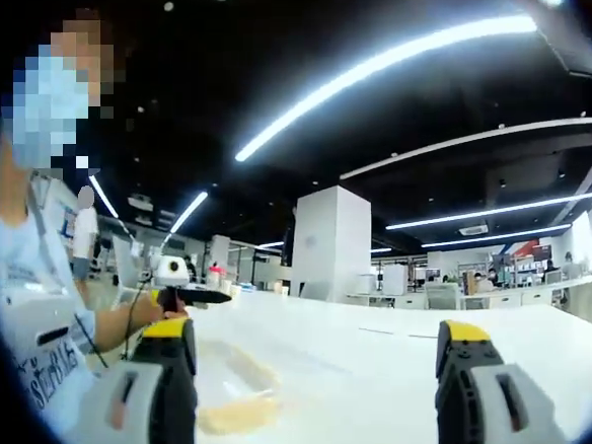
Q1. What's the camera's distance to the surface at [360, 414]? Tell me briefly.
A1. Close to 15cm.

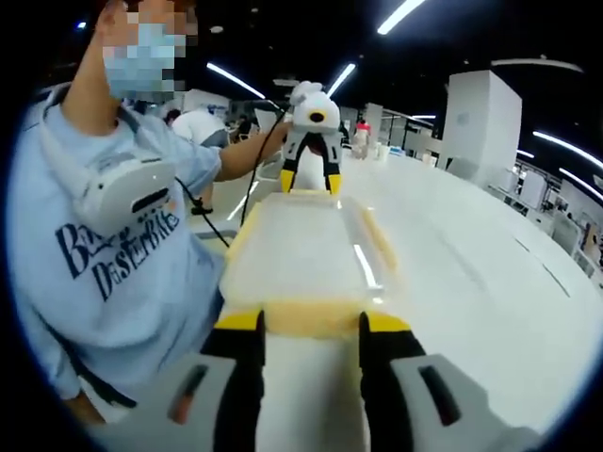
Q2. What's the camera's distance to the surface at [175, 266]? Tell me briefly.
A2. Close to 22cm.

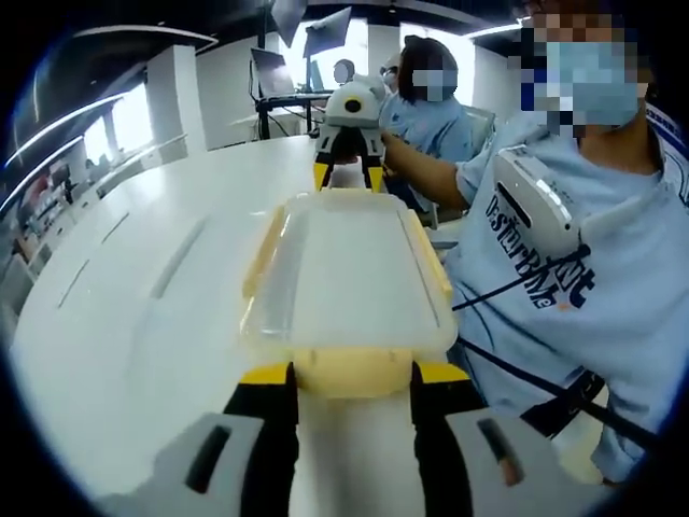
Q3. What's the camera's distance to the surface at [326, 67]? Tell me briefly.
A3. Close to 295cm.

